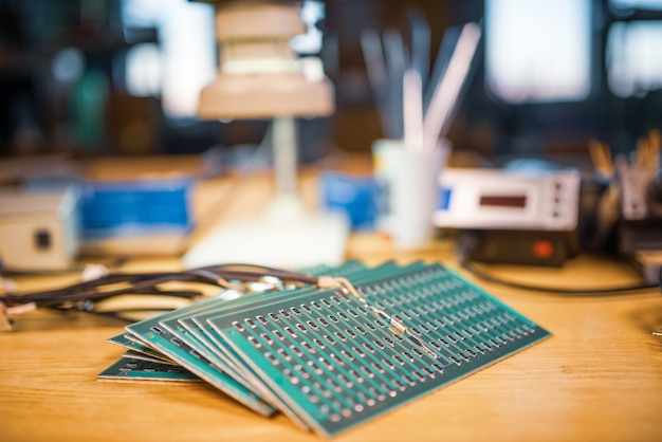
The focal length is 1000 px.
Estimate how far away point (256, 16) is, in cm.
95.9
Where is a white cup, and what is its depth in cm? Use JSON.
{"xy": [407, 189], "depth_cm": 100.4}
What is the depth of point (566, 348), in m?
0.727
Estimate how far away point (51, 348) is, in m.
0.748
